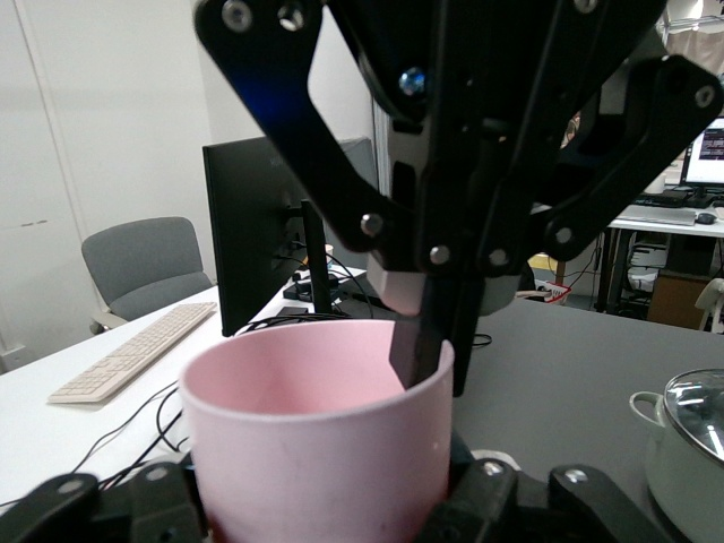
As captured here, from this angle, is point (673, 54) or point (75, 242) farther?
point (75, 242)

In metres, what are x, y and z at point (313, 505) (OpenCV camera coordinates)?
(-0.011, 0.048, 0.092)

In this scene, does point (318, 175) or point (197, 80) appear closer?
point (318, 175)

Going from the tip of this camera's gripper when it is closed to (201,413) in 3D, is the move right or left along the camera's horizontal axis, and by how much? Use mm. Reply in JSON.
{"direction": "left", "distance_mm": 25}

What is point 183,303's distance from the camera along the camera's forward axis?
124.7 cm

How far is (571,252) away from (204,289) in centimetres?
194.0

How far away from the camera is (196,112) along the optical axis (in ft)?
7.987

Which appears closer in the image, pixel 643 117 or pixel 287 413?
pixel 643 117

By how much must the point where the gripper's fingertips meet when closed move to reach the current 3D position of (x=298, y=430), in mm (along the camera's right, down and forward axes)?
(-3, -31, -77)

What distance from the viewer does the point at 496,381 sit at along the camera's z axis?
0.842m

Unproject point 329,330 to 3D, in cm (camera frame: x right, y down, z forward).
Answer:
(-1.2, 1.9, 15.2)

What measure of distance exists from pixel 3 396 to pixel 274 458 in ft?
3.527

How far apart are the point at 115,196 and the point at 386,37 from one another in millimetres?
2419

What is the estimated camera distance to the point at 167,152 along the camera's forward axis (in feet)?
7.657

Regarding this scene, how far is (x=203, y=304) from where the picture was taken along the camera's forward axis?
1.241 metres

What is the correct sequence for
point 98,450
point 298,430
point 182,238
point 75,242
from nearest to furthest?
point 298,430
point 98,450
point 182,238
point 75,242

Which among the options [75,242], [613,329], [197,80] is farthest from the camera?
[197,80]

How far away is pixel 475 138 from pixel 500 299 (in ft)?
0.159

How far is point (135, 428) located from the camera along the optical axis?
2.506 feet

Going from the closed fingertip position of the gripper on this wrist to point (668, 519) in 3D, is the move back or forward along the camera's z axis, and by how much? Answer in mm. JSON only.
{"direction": "forward", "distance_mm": 385}

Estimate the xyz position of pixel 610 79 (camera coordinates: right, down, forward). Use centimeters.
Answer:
(7.0, -5.6, 12.4)

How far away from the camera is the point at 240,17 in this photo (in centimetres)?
8.8

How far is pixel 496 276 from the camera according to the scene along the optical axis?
0.404 feet

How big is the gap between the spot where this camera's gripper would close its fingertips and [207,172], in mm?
584

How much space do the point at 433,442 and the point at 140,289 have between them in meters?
1.905

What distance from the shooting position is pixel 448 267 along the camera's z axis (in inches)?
4.65

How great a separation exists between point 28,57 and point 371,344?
233.2 centimetres
